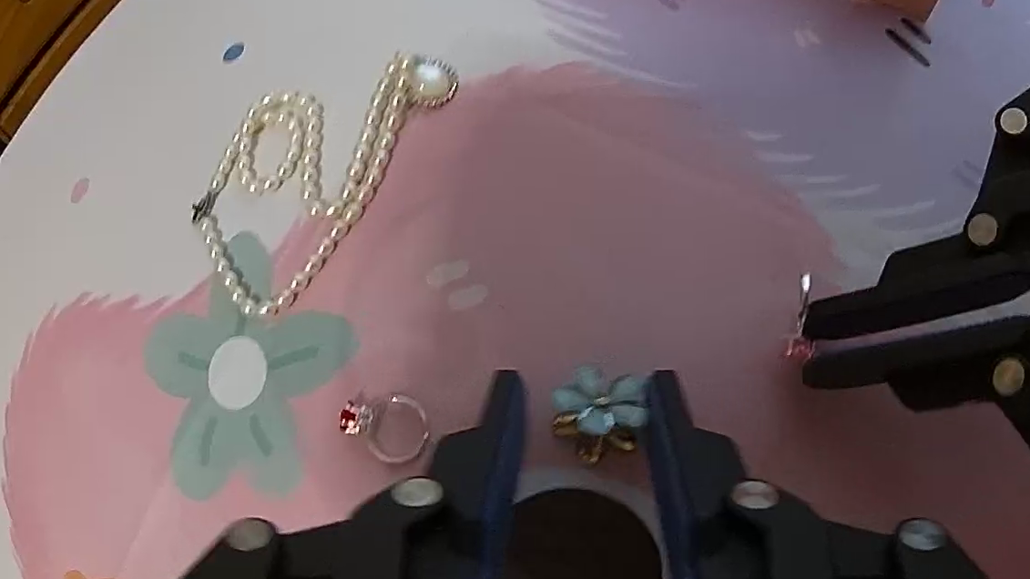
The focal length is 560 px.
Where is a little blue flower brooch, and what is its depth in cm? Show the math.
Pixel: (602, 412)
Edges: (598, 367), (601, 457)
Span in the image = √((601 − 598)² + (457 − 367)²) = 90 px
Real span ≈ 2.1 cm
Distance = focal length × real span ÷ span in the image = 560 × 2.1 ÷ 90 = 13.1 cm
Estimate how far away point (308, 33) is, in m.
0.19
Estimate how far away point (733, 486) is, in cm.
8.2
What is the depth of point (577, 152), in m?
0.16
